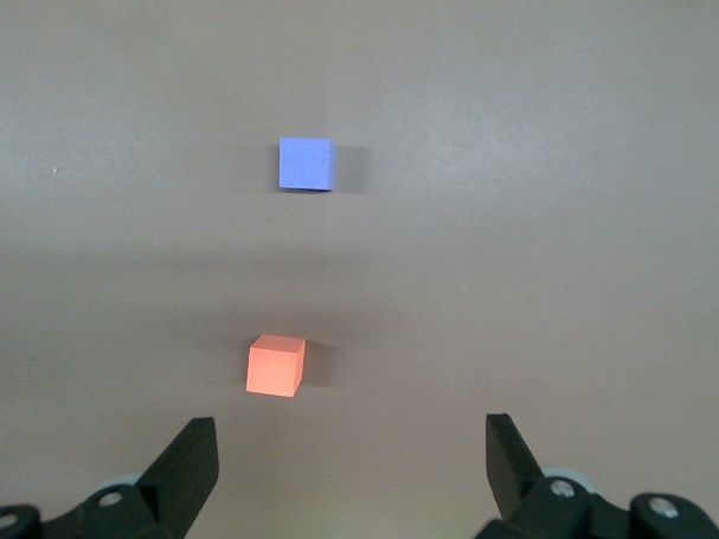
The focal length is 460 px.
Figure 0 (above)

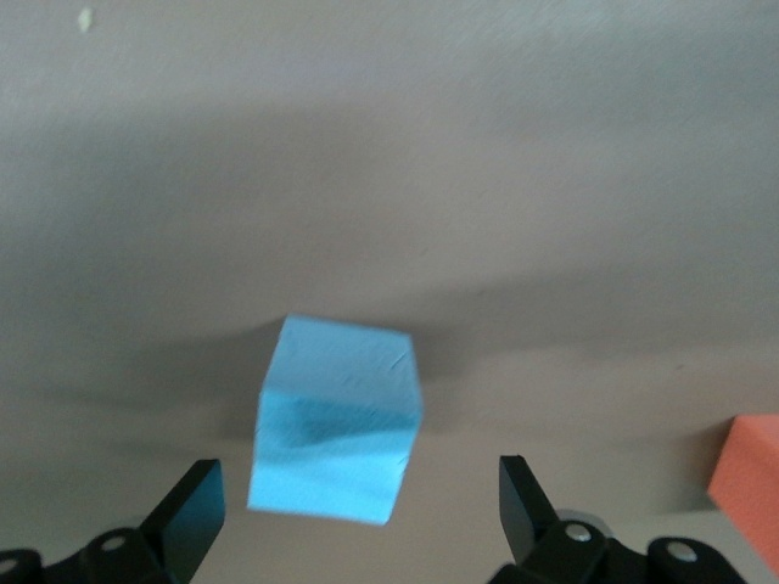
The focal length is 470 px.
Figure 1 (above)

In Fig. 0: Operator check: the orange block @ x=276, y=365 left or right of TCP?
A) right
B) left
B
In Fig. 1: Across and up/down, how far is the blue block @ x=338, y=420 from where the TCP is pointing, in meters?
0.008 m left, 0.016 m up.
